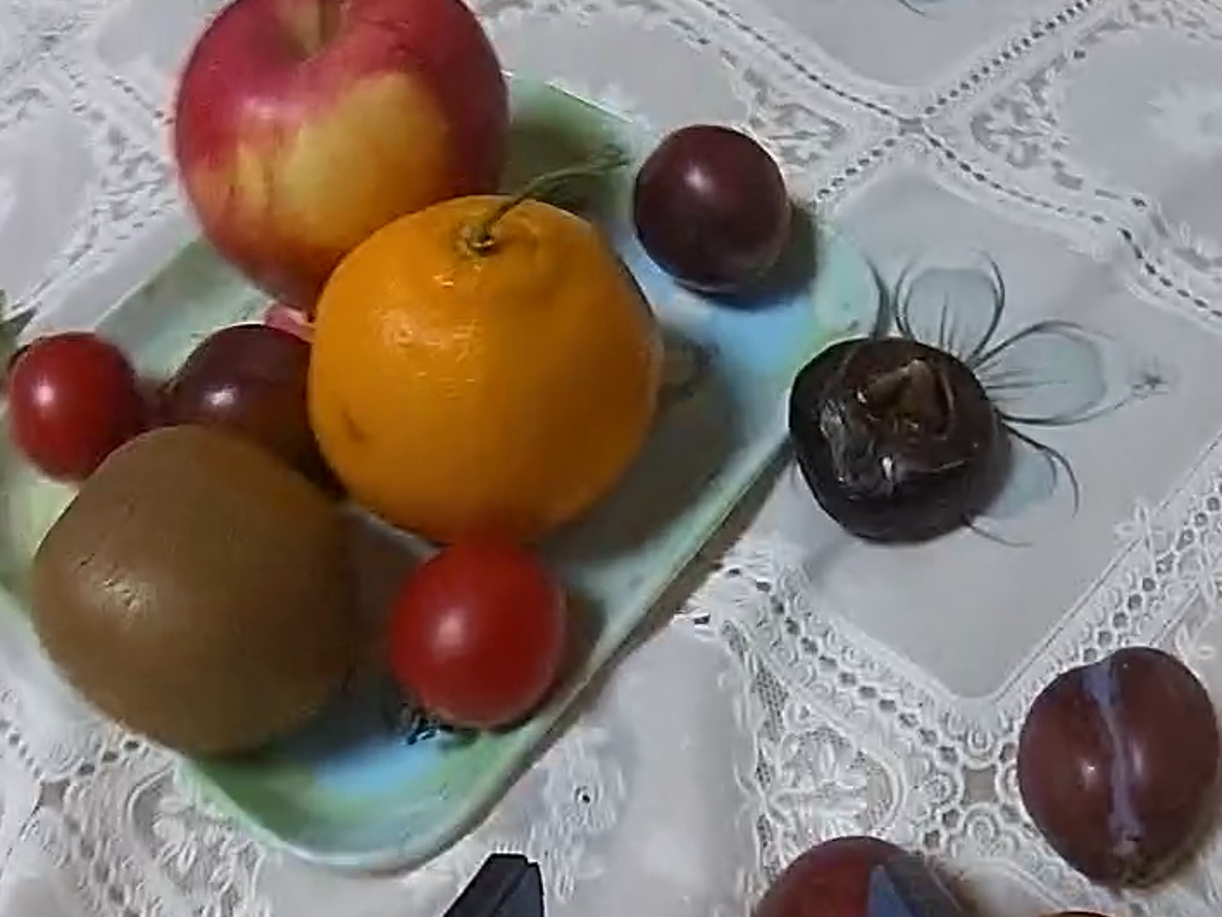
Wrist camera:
In the photo, is the small green tray at (428, 792) right or left of the dark fruit at (897, 442)?

left

Is the dark fruit at (897, 442) too wide for a parallel gripper with a 80 millimetres stroke? Yes or no?

no

Looking at the frame, which way is the small green tray at (428, 792) from the kiwi, up or down?

down

